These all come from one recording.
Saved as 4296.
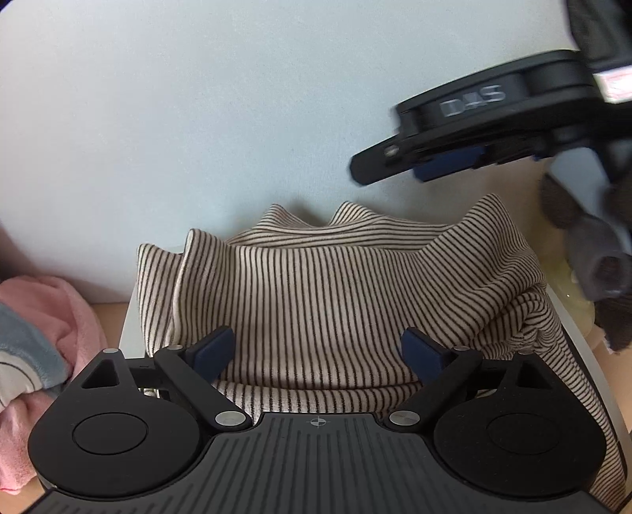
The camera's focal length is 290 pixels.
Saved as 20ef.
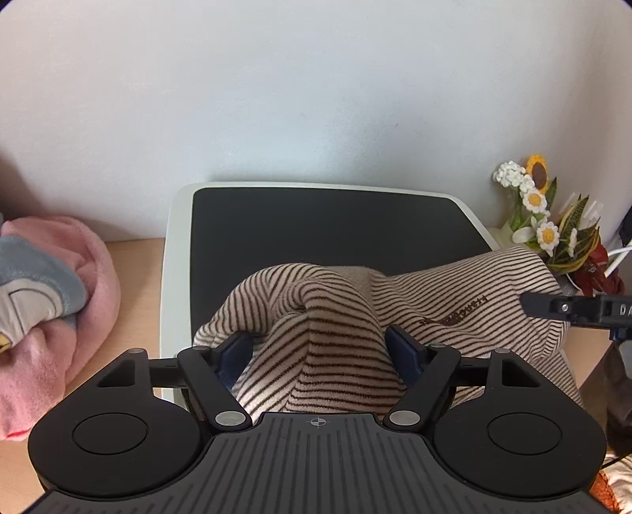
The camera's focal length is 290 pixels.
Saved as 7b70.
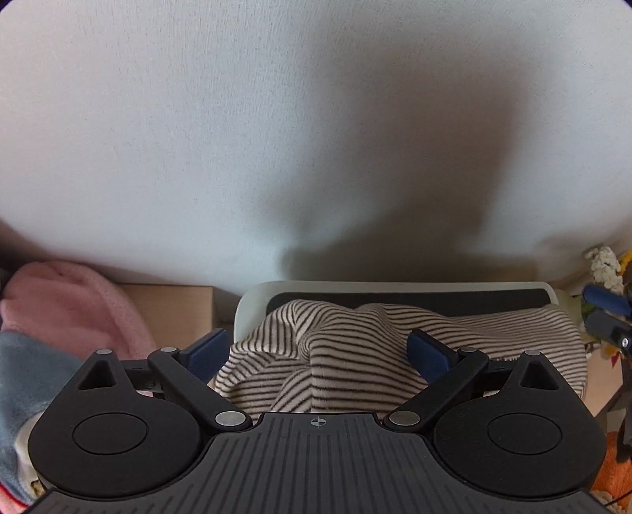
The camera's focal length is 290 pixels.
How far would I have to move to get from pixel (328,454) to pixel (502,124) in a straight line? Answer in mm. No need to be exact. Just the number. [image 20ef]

487

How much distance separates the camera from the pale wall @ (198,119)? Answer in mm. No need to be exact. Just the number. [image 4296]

186

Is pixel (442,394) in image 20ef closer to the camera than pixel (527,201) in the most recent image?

Yes

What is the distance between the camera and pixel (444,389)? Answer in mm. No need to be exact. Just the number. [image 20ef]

73

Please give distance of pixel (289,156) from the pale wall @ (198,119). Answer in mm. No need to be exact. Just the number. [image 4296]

79

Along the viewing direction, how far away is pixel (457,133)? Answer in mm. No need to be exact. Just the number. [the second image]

358

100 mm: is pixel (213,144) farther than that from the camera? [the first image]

Yes

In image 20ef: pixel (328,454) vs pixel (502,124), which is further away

pixel (502,124)

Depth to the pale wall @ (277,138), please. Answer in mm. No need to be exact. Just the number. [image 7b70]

186

